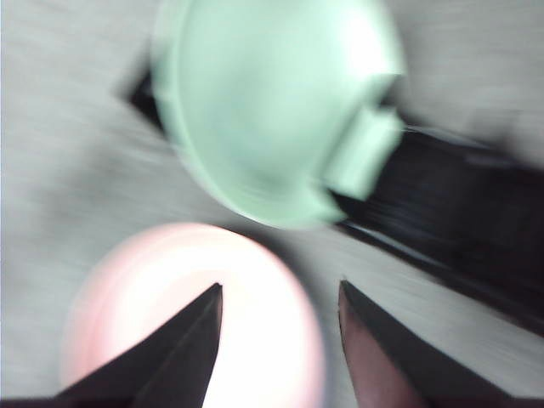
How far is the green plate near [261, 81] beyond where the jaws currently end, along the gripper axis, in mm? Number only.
199
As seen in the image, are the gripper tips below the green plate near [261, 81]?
yes
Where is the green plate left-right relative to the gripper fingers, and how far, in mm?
left by 14
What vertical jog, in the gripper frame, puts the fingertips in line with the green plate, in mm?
up by 53
